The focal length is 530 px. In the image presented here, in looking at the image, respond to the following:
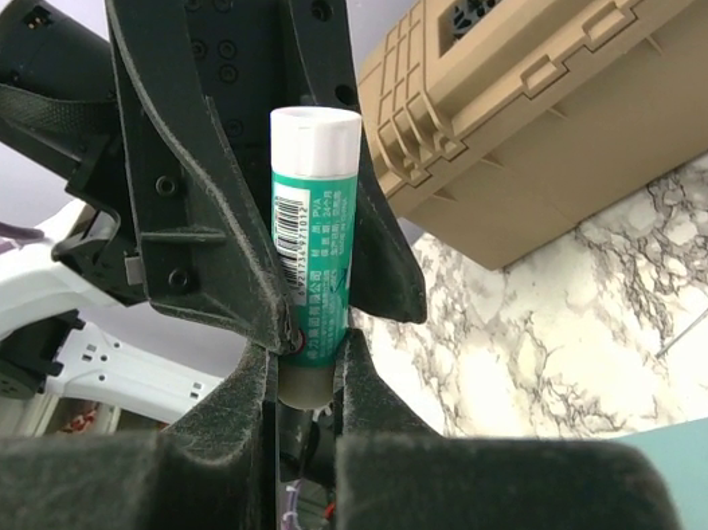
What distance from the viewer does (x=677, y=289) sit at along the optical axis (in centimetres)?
41.3

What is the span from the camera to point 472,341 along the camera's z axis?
565 millimetres

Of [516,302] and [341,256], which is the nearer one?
[341,256]

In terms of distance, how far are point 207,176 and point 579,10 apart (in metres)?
0.328

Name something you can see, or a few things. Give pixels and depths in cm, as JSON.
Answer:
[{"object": "tan hard case", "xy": [551, 93], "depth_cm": 38.3}, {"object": "green-and-white glue stick", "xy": [312, 231], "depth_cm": 11.4}]

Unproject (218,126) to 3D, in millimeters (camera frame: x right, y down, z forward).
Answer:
(-38, -38, 145)

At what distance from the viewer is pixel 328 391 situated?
131 millimetres

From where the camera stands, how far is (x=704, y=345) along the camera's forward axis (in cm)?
37.6

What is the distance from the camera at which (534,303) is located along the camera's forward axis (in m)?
0.524

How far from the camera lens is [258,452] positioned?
2.72 inches

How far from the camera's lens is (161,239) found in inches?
6.42

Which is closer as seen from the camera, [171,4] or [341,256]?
[341,256]

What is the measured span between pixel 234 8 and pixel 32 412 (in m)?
2.821

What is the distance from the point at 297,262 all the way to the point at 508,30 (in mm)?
331

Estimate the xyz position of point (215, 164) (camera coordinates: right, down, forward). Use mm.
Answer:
(-36, -26, 136)

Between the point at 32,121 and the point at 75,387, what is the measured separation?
1.026 ft

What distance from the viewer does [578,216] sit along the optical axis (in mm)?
510

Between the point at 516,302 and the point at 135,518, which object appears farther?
the point at 516,302
